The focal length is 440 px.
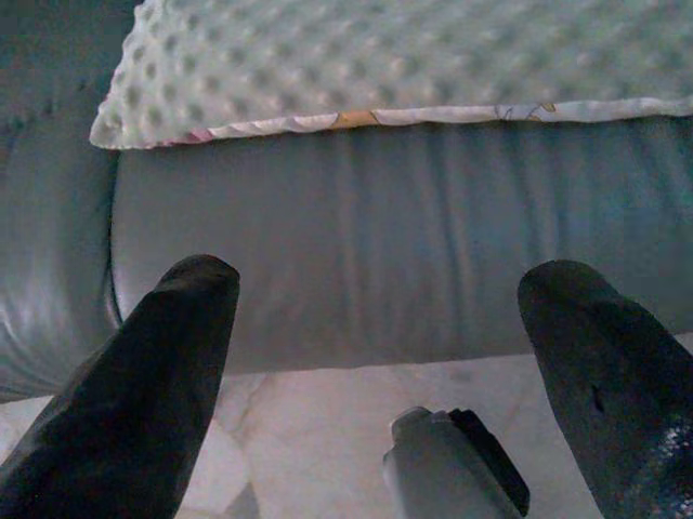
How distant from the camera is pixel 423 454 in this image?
12.75 inches

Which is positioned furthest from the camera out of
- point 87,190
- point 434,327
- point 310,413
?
point 310,413

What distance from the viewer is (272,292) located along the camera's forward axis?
0.254 meters

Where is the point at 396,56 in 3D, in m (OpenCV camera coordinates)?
(0.022, -0.099, 0.211)

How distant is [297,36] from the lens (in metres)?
0.226

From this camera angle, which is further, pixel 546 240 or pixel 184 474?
pixel 546 240

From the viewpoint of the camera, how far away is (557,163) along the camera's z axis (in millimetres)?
222

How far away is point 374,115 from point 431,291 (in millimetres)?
97

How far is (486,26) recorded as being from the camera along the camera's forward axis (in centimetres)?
20.5

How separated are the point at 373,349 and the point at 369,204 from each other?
8.8cm

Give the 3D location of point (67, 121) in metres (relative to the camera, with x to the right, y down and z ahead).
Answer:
(-0.222, -0.108, 0.338)

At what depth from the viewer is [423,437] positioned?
33.8 cm

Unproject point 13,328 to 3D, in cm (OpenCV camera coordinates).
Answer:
(-22.7, 4.6, 29.0)

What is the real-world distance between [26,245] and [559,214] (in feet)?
1.100

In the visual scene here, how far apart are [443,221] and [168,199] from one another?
0.170 metres

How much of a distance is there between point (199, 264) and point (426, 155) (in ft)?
0.555

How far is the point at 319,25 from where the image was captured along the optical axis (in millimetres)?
224

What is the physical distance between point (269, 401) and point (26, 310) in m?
0.482

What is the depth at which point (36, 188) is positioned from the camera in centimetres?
31.2

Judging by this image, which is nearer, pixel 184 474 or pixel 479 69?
pixel 184 474

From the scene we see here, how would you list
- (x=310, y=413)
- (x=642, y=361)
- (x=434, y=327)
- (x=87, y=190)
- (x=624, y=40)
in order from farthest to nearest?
1. (x=310, y=413)
2. (x=87, y=190)
3. (x=434, y=327)
4. (x=624, y=40)
5. (x=642, y=361)

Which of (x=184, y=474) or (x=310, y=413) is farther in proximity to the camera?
(x=310, y=413)

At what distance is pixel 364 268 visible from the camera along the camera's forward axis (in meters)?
0.242
